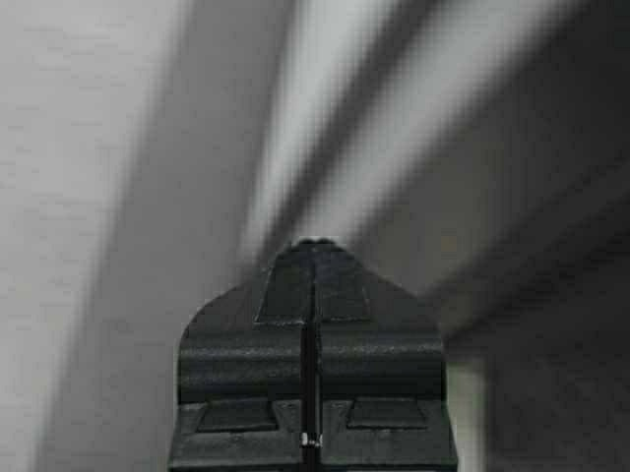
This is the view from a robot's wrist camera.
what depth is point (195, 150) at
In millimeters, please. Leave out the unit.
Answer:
1093
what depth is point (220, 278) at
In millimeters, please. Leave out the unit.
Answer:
966
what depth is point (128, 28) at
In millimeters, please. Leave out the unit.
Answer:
1158
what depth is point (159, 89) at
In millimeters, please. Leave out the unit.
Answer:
1123
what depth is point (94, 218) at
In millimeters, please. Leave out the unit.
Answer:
999
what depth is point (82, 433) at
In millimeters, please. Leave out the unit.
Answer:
872
